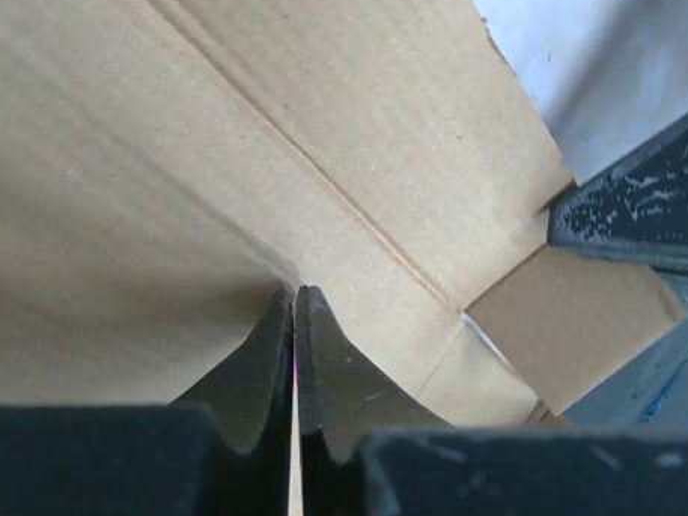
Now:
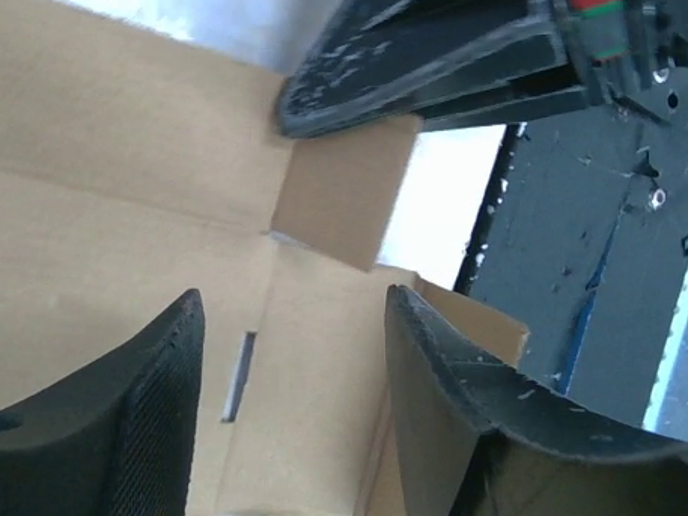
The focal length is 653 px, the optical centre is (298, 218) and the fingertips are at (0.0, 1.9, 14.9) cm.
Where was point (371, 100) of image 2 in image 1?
[683, 254]
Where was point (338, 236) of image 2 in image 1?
[538, 364]
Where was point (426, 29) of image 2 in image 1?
out of view
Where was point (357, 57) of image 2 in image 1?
[666, 198]
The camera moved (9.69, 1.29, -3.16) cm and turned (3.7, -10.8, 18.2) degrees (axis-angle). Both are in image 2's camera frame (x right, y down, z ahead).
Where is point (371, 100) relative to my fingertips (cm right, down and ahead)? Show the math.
Match in image 1: (683, 254)
Lens distortion: small
With the camera's turn undone = (683, 254) rotated by (-3.7, 10.8, -18.2) degrees = (867, 143)
Disparity in x = 867 − 371 = 496 px
Pixels from centre = 867 − 298 = 569 px
Depth = (focal length × move right − pixels from centre × move ahead) ÷ disparity = (653 × 9.69 − 569 × (-3.16)) ÷ 496 = (6327.57 − (-1798.04)) ÷ 496 = 8125.61 ÷ 496 = 16.4 cm
Right of the camera = (x − centre x) × depth ÷ focal length = (371 − 298) × 16.4 ÷ 653 = 1.8 cm
Down from the camera = (y − centre y) × depth ÷ focal length = (100 − 218) × 16.4 ÷ 653 = -3.0 cm
Offset = (right, down, depth) − fingertips = (1.8, -3.0, 16.4) − (0.0, 1.9, 14.9) = (1.8, -4.9, 1.5) cm
Between the fingers? no
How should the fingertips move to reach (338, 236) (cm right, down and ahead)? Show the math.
Match in image 1: (538, 364)
Lens distortion: small
With the camera's turn undone = (538, 364) rotated by (-3.7, 10.8, -18.2) degrees = (739, 312)
Disparity in x = 739 − 338 = 401 px
Pixels from centre = 739 − 298 = 441 px
Depth = (focal length × move right − pixels from centre × move ahead) ÷ disparity = (653 × 9.69 − 441 × (-3.16)) ÷ 401 = (6327.57 − (-1393.56)) ÷ 401 = 7721.13 ÷ 401 = 19.3 cm
Right of the camera = (x − centre x) × depth ÷ focal length = (338 − 298) × 19.3 ÷ 653 = 1.2 cm
Down from the camera = (y − centre y) × depth ÷ focal length = (236 − 218) × 19.3 ÷ 653 = 0.5 cm
Offset = (right, down, depth) − fingertips = (1.2, 0.5, 19.3) − (0.0, 1.9, 14.9) = (1.2, -1.4, 4.4) cm
Between the fingers? no
